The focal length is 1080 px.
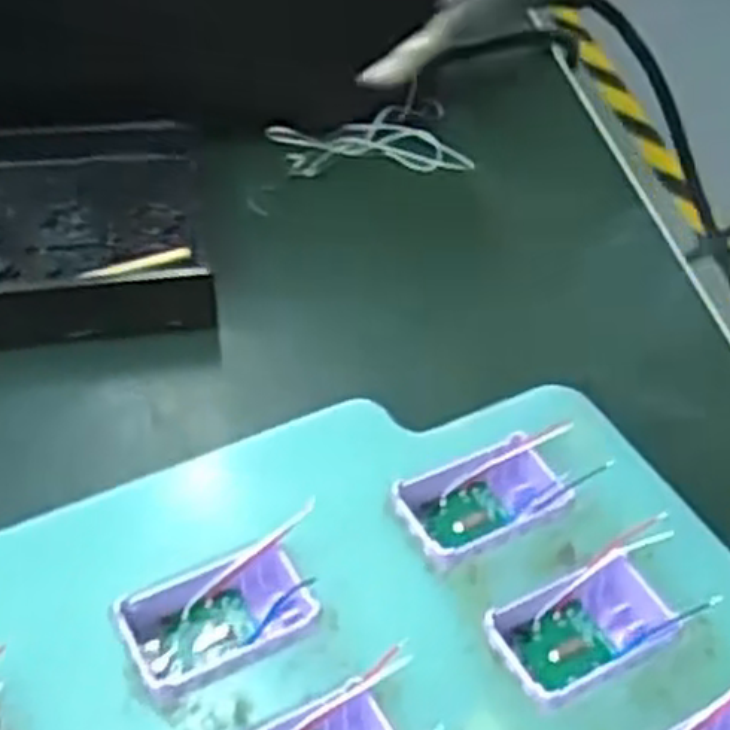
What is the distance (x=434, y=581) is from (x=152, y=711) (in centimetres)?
5.4

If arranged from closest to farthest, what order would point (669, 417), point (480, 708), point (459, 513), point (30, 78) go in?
point (480, 708) < point (459, 513) < point (669, 417) < point (30, 78)

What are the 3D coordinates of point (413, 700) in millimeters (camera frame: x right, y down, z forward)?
(8, 56, 176)

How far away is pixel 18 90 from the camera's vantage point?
304 mm

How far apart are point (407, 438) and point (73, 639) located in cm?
7.5

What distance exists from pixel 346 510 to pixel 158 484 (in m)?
0.04

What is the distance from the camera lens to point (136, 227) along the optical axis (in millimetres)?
293

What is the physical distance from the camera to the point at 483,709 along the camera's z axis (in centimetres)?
17.6

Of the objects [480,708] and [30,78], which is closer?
[480,708]

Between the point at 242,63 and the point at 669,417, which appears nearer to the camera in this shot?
the point at 669,417

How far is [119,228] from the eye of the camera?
292mm

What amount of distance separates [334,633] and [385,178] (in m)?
0.18

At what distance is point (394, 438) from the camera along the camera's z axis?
216 mm

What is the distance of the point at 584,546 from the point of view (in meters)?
0.20

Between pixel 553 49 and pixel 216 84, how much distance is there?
13.1cm

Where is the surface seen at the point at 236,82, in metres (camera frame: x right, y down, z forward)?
(-0.038, -0.084, 0.326)

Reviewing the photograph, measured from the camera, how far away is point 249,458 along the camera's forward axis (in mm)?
210

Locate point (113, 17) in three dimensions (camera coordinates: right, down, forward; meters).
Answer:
(-0.069, -0.096, 0.303)

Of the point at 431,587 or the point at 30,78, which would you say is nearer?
the point at 431,587

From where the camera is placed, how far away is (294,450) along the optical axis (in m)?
0.21

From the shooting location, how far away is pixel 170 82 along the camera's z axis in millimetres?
318

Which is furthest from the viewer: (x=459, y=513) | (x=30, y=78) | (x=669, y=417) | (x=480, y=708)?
(x=30, y=78)
